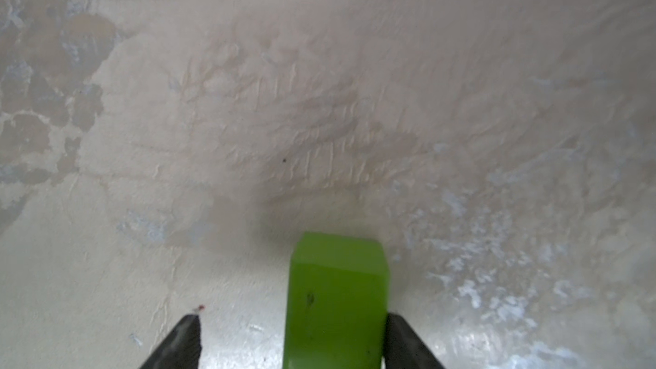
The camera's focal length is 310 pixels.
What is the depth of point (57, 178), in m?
0.140
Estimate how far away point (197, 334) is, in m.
0.093
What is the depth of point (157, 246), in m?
0.133
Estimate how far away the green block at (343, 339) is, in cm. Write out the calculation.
True size ≈ 2.8 cm
Endpoints: (285, 335), (382, 343)
Apparent size = √((382 - 285)² + (343 - 335)²) = 97 px
Distance = focal length · true size / apparent size = 310 · 2.8 / 97 = 8.9 cm
